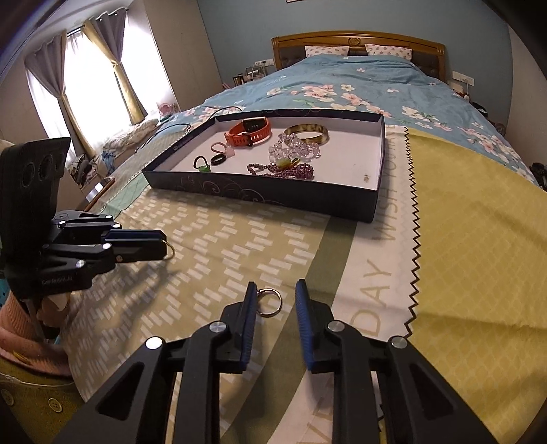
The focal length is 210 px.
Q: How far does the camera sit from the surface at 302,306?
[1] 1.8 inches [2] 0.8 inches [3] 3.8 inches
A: 3
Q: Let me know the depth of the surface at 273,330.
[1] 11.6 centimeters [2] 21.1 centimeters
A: 1
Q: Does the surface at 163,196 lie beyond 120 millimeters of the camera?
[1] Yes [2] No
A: 1
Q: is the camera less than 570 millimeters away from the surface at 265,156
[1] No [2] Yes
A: 2
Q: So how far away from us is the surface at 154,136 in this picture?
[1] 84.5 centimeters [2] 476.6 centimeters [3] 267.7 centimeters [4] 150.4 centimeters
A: 1
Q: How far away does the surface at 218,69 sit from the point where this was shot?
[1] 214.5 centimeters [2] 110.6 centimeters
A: 1
